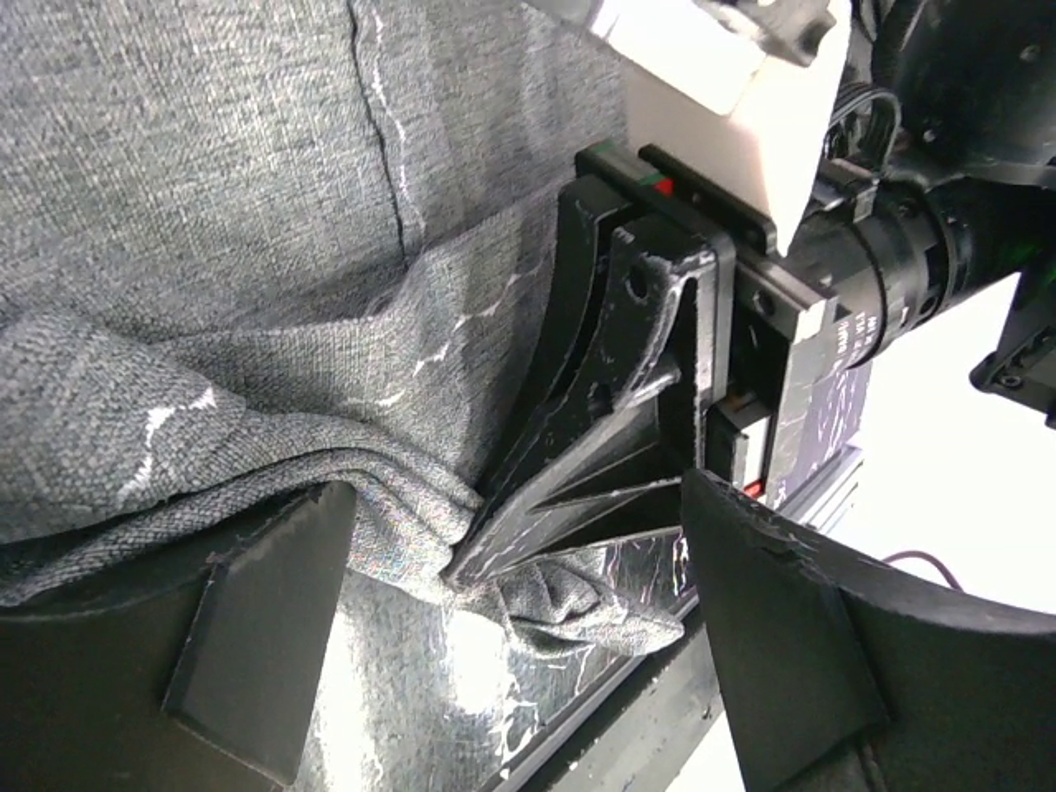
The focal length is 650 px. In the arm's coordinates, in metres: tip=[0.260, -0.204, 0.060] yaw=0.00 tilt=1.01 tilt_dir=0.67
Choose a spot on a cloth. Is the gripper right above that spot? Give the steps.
Cloth: pixel (276, 210)
Spot straight below the gripper: (426, 451)
Gap right in the picture: about -0.026 m
Gap up in the picture: about 0.061 m
Picture right, in the arm's axes = (cos(yaw), sin(yaw)) = (cos(0.00), sin(0.00)) = (1.000, 0.000)
Picture up, in the arm's axes = (-sin(yaw), cos(yaw)) = (0.000, 1.000)
Move = gap right * picture right + gap up * picture up = -0.026 * (1.000, 0.000) + 0.061 * (0.000, 1.000) = (-0.026, 0.061) m
Goal = tip + move = (0.260, -0.204) + (-0.026, 0.061) = (0.234, -0.143) m
Distance to move = sqrt((-0.026)^2 + 0.061^2) = 0.066 m
Lined up (within 0.02 m)? 0.066 >= 0.02, so no
